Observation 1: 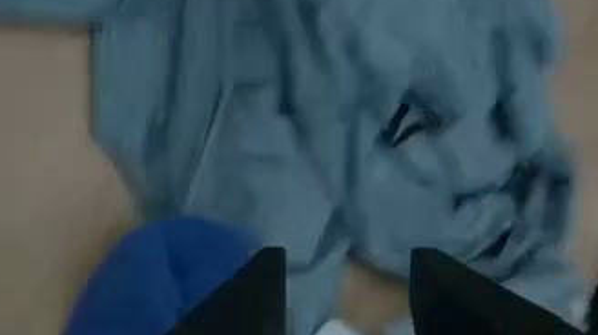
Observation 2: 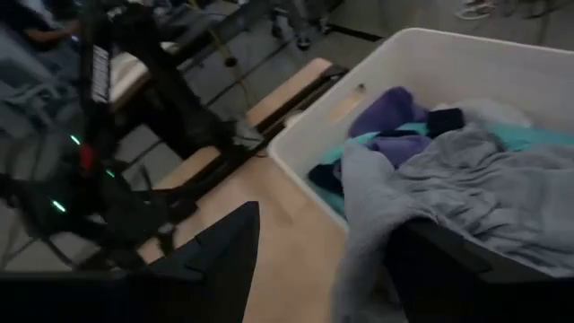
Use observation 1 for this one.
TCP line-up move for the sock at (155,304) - left 59 millimeters, then down 57 millimeters
